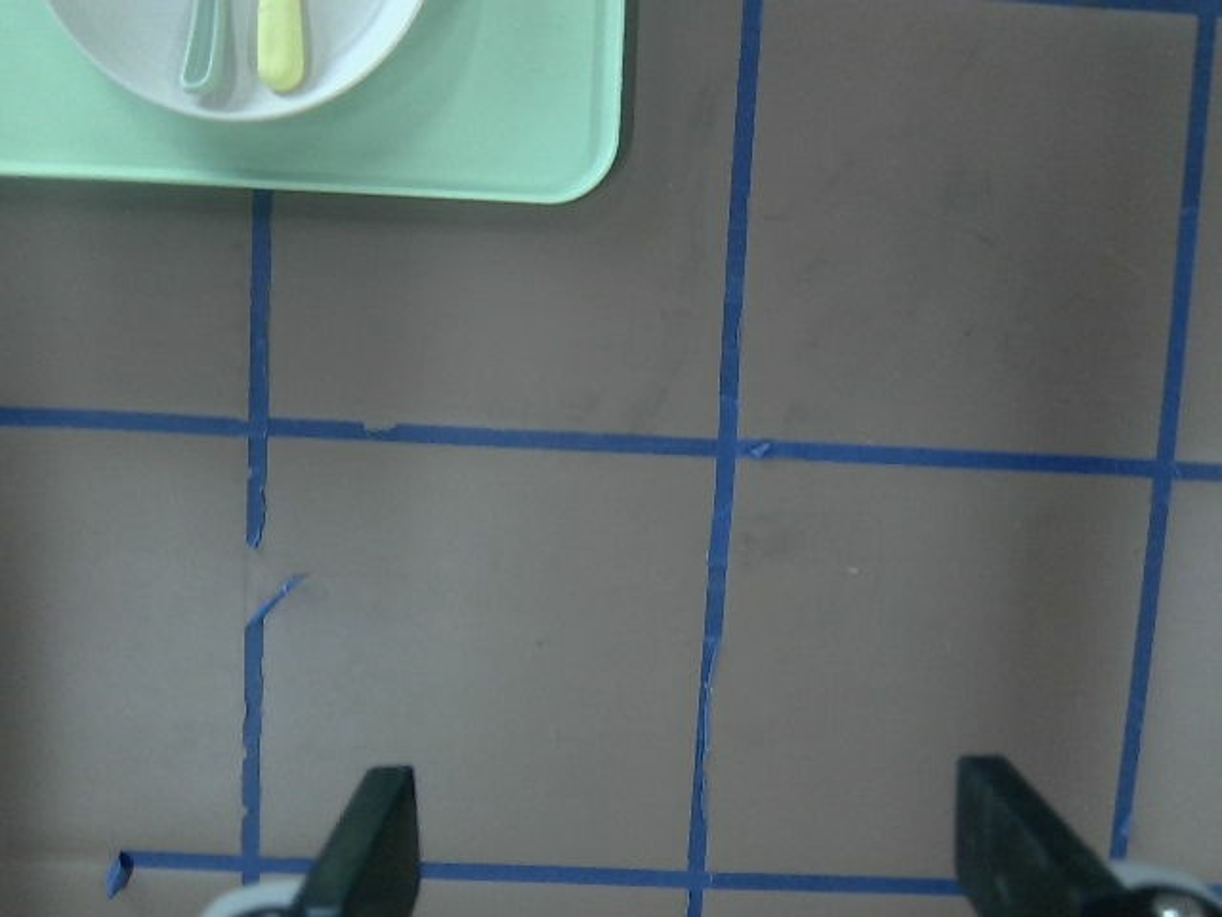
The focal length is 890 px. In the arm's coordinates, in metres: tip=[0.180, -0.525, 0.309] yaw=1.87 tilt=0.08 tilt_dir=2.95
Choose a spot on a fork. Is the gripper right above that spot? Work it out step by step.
Fork: pixel (281, 48)
Where the gripper would land: (622, 550)
Offset right in the image ≈ -0.161 m
Offset up in the image ≈ 0.253 m
Image right, in the arm's axes = (cos(yaw), sin(yaw)) = (cos(1.87), sin(1.87)) = (-0.295, 0.956)
Image up, in the arm's axes = (-sin(yaw), cos(yaw)) = (-0.956, -0.295)
Move = offset right × image right + offset up × image up = -0.161 × (-0.295, 0.956) + 0.253 × (-0.956, -0.295) = (-0.194, -0.229) m
Target = tip + move = (0.180, -0.525) + (-0.194, -0.229) = (-0.014, -0.754) m
Distance to move = √((-0.194)² + (-0.229)²) = 0.300 m
Lined up (within 0.02 m)? 0.300 ≥ 0.02, so no
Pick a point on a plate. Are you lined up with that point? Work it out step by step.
Plate: pixel (354, 37)
Where the gripper would land: (622, 550)
Offset right in the image ≈ -0.127 m
Offset up in the image ≈ 0.260 m
Image right, in the arm's axes = (cos(yaw), sin(yaw)) = (cos(1.87), sin(1.87)) = (-0.295, 0.956)
Image up, in the arm's axes = (-sin(yaw), cos(yaw)) = (-0.956, -0.295)
Move = offset right × image right + offset up × image up = -0.127 × (-0.295, 0.956) + 0.260 × (-0.956, -0.295) = (-0.211, -0.198) m
Target = tip + move = (0.180, -0.525) + (-0.211, -0.198) = (-0.031, -0.723) m
Distance to move = √((-0.211)² + (-0.198)²) = 0.289 m
Lined up (within 0.02 m)? 0.289 ≥ 0.02, so no
